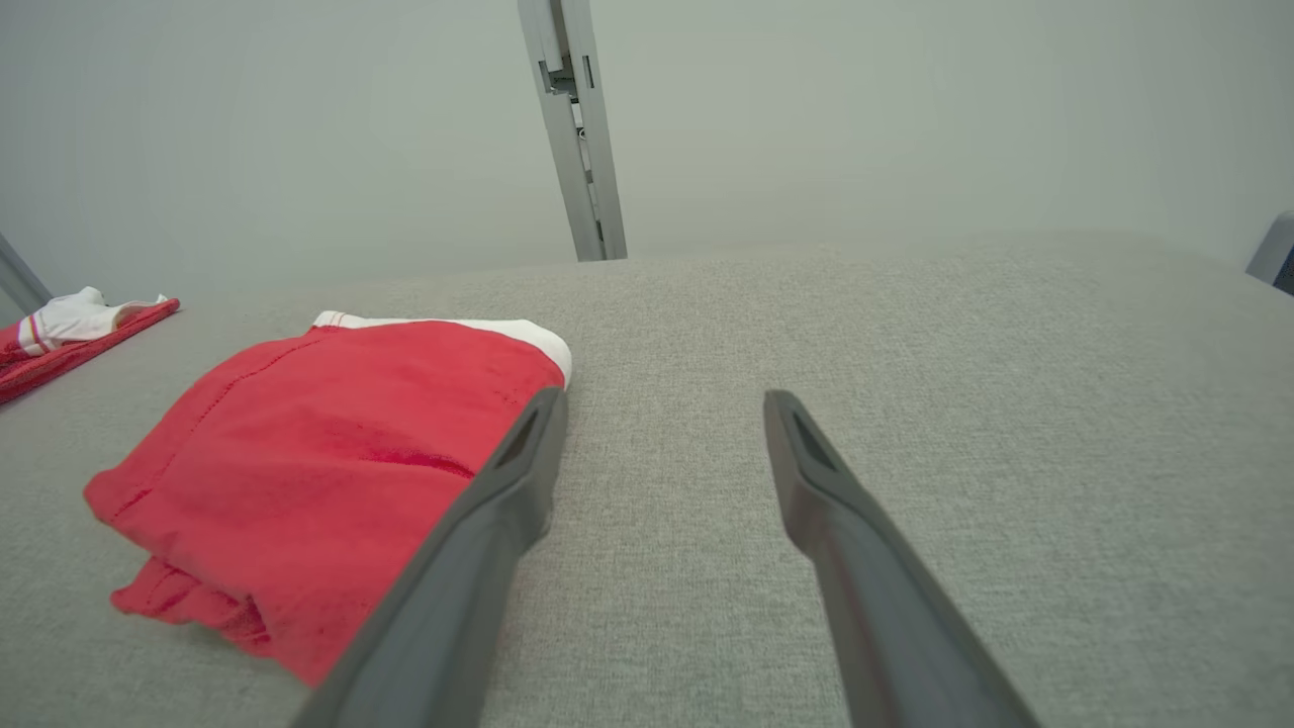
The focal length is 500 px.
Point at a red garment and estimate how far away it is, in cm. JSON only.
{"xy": [280, 493], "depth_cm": 15.8}
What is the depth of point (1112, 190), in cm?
64.6
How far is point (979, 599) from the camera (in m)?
0.16
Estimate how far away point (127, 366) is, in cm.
38.2
